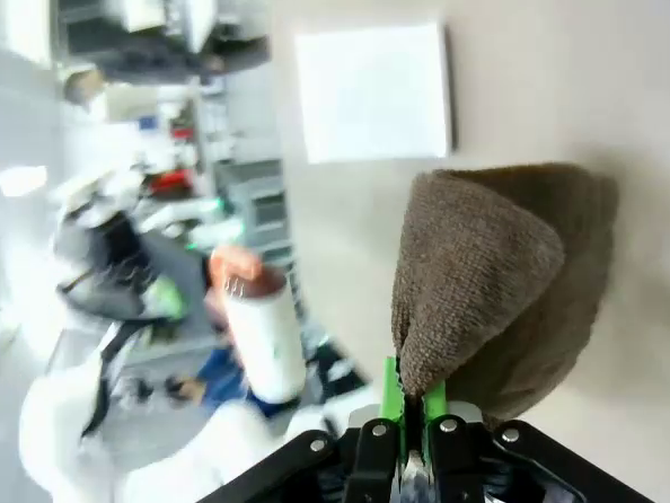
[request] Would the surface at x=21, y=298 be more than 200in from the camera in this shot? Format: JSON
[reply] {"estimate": false}
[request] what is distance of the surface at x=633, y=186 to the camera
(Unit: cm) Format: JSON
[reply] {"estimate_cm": 17.8}
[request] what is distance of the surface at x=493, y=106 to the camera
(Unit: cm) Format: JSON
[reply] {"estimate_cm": 26.2}
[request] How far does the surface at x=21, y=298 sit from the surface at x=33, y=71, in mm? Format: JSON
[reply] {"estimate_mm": 2963}
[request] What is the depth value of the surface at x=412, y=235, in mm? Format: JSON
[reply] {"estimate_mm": 134}
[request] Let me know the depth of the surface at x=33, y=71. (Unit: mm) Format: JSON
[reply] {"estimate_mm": 3730}
